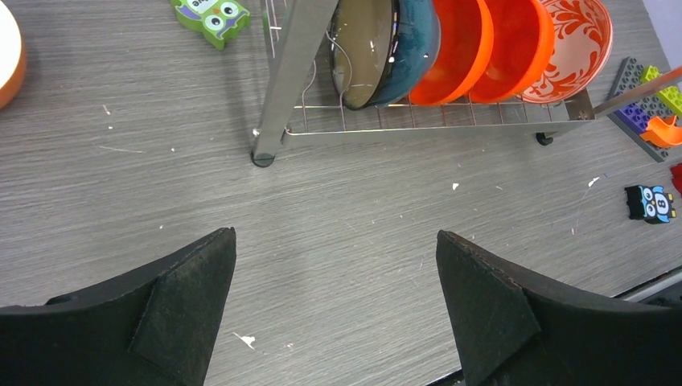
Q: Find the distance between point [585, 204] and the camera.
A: 471mm.
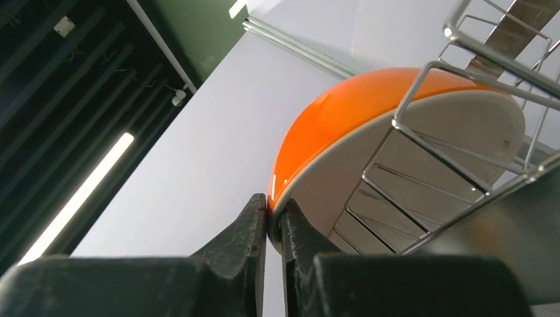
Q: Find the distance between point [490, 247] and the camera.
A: 79mm.
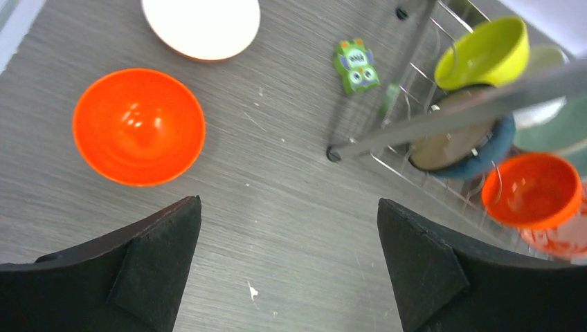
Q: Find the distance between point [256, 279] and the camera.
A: 356mm.
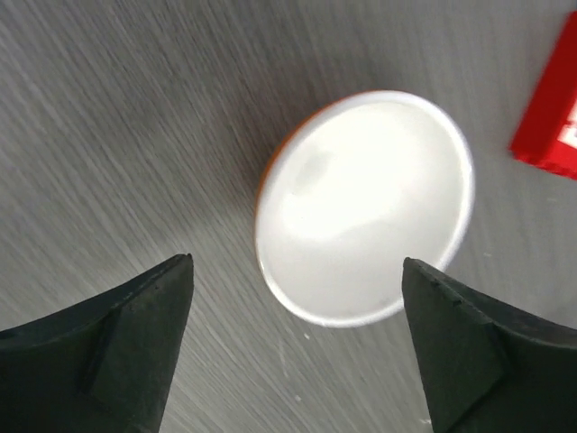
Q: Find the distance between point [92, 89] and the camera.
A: 174mm.
